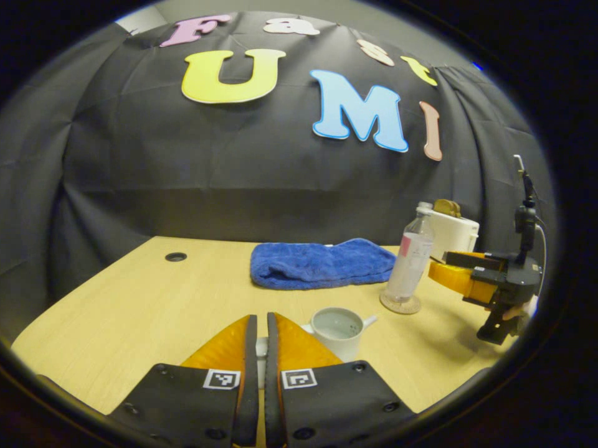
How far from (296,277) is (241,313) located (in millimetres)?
144

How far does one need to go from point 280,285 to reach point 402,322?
255 millimetres

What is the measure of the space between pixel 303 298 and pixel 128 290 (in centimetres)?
34.3

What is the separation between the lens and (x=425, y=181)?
70.2cm

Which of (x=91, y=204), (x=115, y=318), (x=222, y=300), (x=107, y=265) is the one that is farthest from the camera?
(x=107, y=265)

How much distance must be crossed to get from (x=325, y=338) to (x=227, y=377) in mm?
149

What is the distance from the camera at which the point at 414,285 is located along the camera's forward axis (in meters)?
0.326

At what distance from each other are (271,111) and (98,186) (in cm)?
64.8

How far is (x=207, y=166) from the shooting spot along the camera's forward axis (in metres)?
0.524

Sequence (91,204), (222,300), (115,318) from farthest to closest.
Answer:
(91,204)
(222,300)
(115,318)

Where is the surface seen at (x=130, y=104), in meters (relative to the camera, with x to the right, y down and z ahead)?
(-0.510, -0.467, 0.354)

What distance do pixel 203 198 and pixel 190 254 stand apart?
0.652 feet

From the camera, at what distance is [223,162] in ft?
1.753

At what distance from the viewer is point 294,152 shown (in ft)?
1.888

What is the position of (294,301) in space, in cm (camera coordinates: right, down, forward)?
(-0.4, 16.0, 34.1)

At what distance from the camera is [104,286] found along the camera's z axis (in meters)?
0.234

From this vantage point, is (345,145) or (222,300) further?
(345,145)

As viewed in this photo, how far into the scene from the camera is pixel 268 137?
1.798ft

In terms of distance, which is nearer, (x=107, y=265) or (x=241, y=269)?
(x=241, y=269)

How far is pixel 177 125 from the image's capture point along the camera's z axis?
453 millimetres

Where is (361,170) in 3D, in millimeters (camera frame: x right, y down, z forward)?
(219, -205, 637)

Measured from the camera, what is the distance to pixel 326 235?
2.219ft

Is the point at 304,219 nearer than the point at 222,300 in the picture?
No
